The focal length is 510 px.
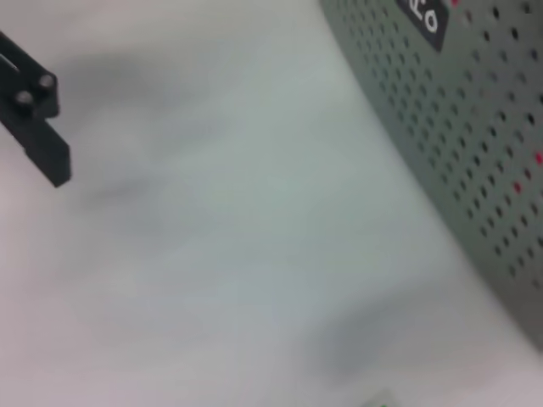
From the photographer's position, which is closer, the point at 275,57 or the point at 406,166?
the point at 406,166

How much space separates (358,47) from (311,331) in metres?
0.155

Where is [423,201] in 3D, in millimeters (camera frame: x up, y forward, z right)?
(2, 290, 83)

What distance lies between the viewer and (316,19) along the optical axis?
35.2 cm

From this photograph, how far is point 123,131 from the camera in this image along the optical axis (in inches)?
12.74

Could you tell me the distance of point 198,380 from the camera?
0.254 metres

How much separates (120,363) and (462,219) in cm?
18.6

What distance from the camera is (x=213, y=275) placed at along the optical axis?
0.278 metres

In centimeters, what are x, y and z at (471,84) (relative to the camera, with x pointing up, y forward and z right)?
(4.6, 19.6, 7.4)

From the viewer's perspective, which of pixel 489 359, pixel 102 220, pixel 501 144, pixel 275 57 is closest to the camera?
pixel 501 144

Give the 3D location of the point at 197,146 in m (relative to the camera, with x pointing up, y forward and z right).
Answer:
(0.036, 0.315, -0.049)

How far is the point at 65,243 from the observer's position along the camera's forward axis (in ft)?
0.957

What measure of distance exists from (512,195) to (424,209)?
85 millimetres

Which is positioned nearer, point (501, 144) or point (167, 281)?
point (501, 144)

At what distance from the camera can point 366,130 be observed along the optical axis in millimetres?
313

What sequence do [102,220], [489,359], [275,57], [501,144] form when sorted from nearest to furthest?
[501,144], [489,359], [102,220], [275,57]

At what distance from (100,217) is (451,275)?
197 millimetres

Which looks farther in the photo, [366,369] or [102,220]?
[102,220]

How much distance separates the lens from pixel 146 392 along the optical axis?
0.830 feet

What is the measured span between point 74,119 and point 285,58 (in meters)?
0.142

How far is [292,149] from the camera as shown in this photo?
31.0 centimetres

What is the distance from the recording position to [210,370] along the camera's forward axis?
0.839ft
